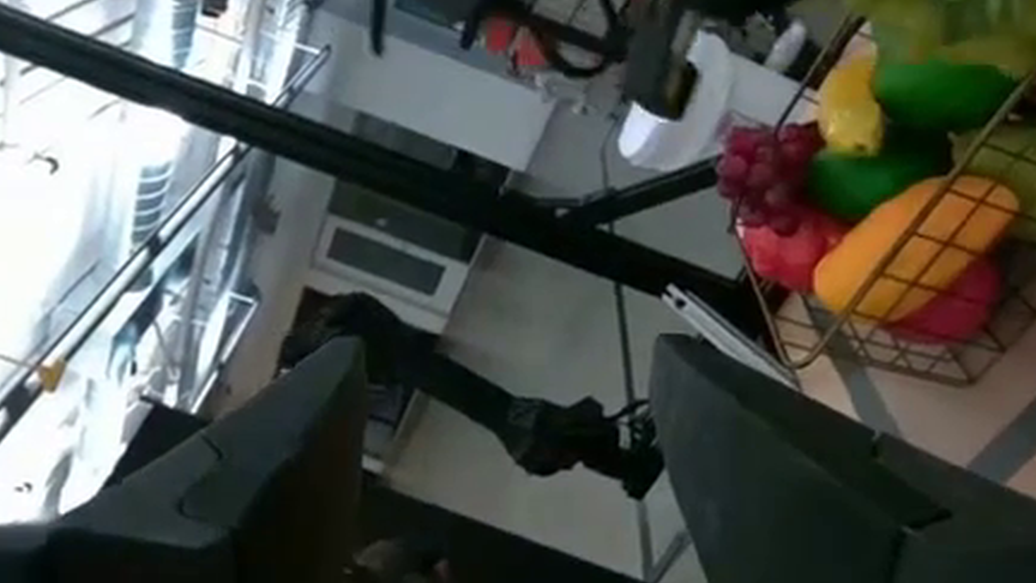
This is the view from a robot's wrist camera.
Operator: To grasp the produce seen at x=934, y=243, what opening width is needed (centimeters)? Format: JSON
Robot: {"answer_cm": 5.8}
